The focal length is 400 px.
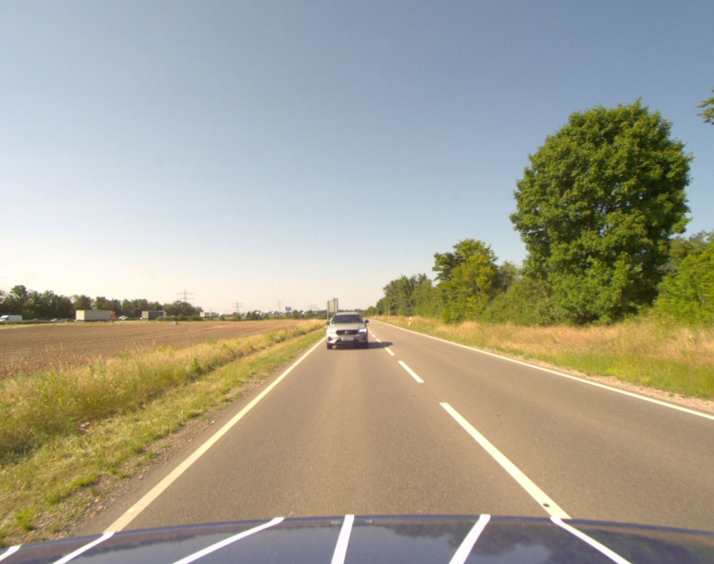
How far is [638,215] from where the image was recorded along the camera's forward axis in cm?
1444

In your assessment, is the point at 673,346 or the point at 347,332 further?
the point at 347,332

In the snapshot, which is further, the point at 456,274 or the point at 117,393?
the point at 456,274

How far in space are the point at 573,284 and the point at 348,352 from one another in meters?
9.17

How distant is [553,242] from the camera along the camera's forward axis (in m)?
16.6

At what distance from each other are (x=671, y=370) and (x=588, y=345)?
6151 mm

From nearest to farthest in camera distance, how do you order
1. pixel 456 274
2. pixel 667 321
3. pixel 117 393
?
pixel 117 393 < pixel 667 321 < pixel 456 274

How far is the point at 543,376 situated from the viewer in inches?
379

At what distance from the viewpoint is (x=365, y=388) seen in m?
8.87

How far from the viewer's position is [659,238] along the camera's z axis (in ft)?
51.5

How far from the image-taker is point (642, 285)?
14.4m

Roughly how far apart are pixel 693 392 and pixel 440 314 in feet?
123

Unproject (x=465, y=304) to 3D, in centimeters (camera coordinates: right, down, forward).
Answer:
(824, 182, 3097)

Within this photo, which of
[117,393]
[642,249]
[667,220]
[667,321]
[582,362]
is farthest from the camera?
[667,220]

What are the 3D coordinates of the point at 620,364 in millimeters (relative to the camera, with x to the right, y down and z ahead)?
(6036, 1935, 9208)

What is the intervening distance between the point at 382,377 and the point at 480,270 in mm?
21229

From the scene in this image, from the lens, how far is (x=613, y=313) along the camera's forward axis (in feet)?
46.6

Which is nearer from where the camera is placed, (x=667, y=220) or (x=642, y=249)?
(x=642, y=249)

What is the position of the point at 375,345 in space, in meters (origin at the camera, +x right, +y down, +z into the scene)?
(0.92, 3.28, 20.22)

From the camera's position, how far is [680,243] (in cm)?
1396

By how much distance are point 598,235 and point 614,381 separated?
8064 millimetres

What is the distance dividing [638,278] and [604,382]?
672 cm

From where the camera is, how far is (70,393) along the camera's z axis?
6841 mm
